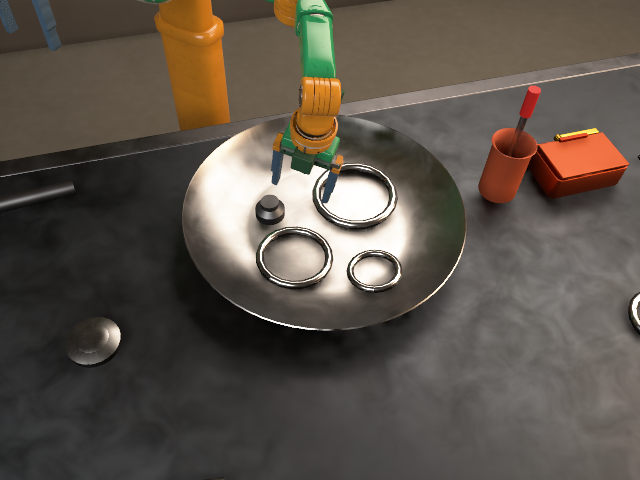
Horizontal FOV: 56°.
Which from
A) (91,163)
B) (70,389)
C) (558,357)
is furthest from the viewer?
(91,163)

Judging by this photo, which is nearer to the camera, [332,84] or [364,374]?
[332,84]

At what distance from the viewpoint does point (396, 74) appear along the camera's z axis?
2626 mm

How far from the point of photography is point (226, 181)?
1.100 m

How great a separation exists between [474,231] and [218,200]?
457 millimetres

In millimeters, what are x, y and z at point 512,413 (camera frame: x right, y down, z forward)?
(276, 249, 872)

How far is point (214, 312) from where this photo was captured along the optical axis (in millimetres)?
961

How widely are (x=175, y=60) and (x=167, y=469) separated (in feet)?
3.142

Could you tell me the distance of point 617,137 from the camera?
1.247m

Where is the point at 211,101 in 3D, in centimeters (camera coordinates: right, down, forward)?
(-26.3, -33.6, 147.6)

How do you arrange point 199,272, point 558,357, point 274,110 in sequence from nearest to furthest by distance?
point 558,357 → point 199,272 → point 274,110

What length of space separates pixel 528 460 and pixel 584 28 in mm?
2628

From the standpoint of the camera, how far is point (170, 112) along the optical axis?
242.7 centimetres

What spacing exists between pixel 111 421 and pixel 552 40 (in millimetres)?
2678

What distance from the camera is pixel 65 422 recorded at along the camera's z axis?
844 mm

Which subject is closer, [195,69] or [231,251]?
[231,251]

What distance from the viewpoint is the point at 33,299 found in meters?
0.965

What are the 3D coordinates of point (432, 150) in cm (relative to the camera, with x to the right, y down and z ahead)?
(22.3, -17.8, 120.6)

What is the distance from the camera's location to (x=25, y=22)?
255.7 centimetres

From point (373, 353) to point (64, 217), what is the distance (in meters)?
0.591

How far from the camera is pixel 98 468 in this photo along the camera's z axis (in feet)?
2.648

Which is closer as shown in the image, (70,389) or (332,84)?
(332,84)

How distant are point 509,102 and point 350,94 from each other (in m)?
1.296
